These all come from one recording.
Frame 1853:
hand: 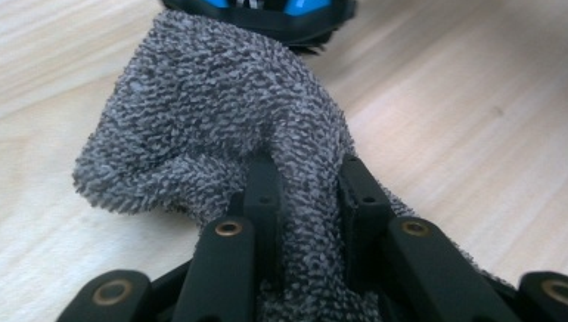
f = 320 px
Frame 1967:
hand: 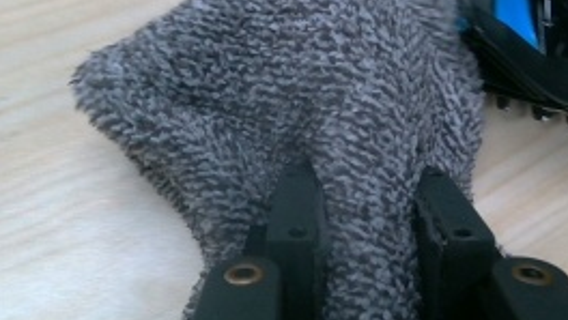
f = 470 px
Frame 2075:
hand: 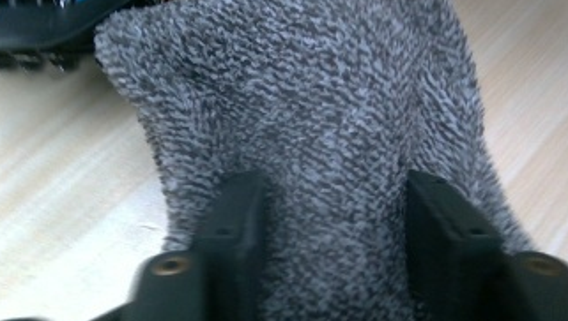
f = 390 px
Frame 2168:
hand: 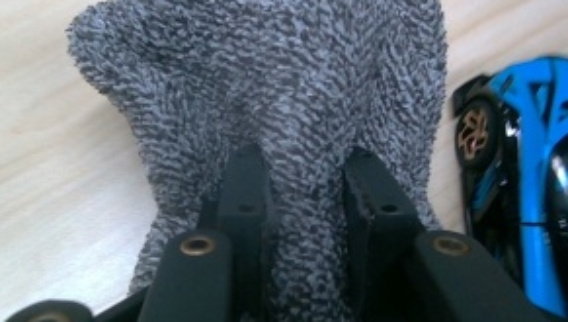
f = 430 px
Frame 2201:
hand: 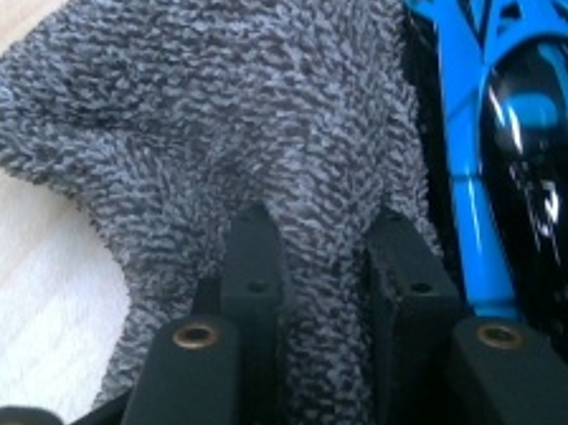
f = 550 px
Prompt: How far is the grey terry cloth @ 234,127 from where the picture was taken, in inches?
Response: 3.6 inches

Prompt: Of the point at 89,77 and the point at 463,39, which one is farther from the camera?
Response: the point at 463,39

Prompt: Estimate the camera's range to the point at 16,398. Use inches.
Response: 4.3 inches

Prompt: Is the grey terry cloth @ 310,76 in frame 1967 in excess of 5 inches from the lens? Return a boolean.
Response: false

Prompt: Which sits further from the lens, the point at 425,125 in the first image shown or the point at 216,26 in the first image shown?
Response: the point at 425,125 in the first image shown

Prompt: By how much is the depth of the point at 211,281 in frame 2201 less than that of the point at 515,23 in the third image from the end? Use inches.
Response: 2.4 inches

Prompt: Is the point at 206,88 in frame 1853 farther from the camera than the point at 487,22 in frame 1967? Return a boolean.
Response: false

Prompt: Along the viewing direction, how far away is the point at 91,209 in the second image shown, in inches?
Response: 4.7 inches

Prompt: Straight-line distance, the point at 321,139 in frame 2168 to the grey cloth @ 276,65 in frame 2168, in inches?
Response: 0.7 inches

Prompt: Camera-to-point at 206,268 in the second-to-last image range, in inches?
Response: 2.5 inches

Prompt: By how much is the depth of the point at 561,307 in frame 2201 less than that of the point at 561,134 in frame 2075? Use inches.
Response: 1.4 inches

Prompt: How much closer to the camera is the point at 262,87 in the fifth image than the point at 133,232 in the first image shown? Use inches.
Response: 0.8 inches

